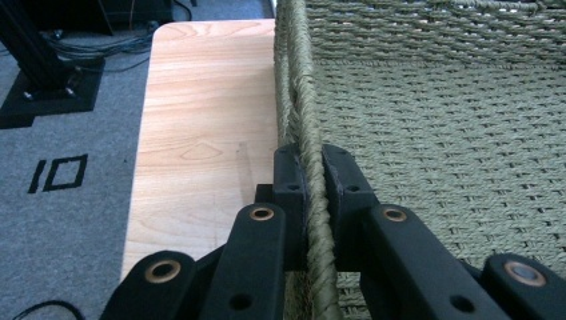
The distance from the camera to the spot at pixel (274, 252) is 6.1 cm.
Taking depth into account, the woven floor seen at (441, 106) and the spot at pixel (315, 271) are 23.9 cm apart.
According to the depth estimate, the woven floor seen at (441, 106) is 25.7 cm from the camera.
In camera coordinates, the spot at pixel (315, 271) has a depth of 7.4 cm.
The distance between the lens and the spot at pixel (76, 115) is 102.1 cm.
